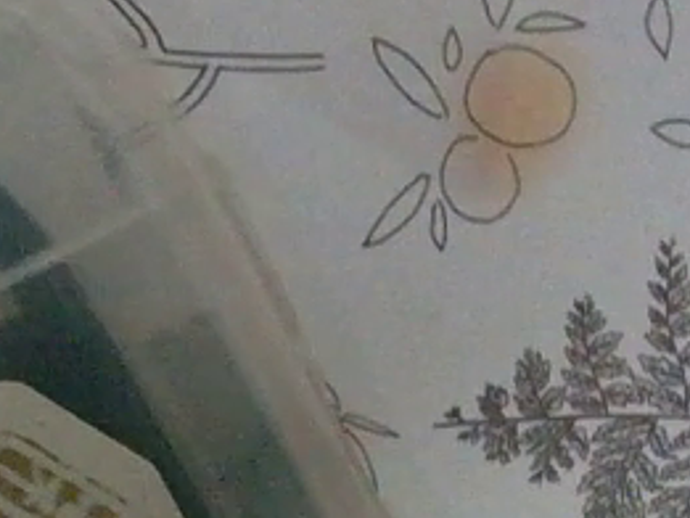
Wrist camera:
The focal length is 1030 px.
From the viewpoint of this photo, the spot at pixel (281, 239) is 0.110 m away.
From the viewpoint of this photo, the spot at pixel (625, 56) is 0.115 m away.
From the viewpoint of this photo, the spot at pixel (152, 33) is 0.104 m away.
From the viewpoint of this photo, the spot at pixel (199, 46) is 0.105 m away.
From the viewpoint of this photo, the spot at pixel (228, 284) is 0.109 m away.
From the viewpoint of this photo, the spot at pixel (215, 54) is 0.105 m away.
